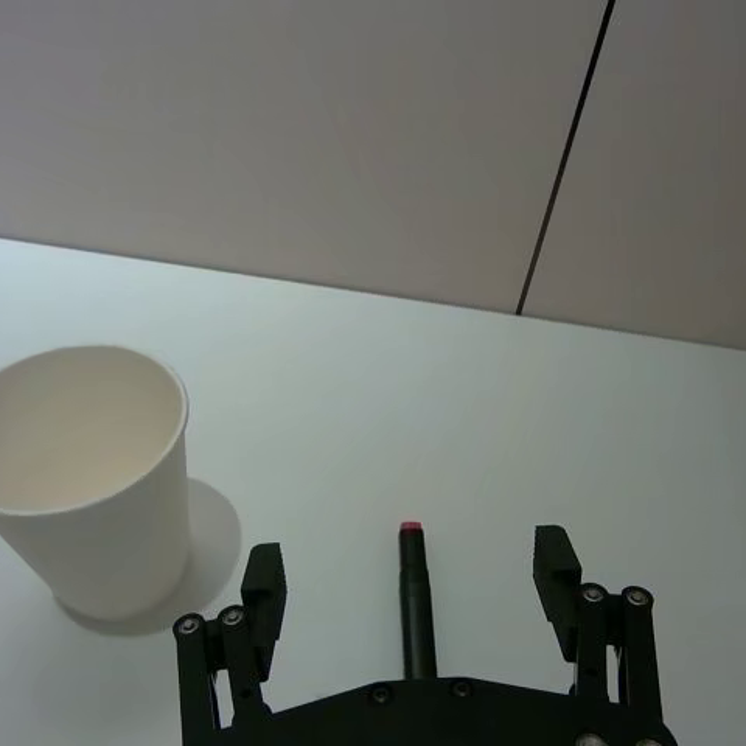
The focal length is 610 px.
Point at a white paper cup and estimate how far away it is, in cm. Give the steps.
Position in the image: (70, 473)
Opposite edges: (1, 370), (187, 560)
Apparent span = √((187 - 1)² + (560 - 370)²) = 266 px
Real span ≈ 12.1 cm
Distance = focal length × real span / apparent span = 610 × 12.1 / 266 = 27.7 cm
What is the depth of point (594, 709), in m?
0.108
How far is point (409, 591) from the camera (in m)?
0.305
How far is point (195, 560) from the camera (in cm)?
31.9
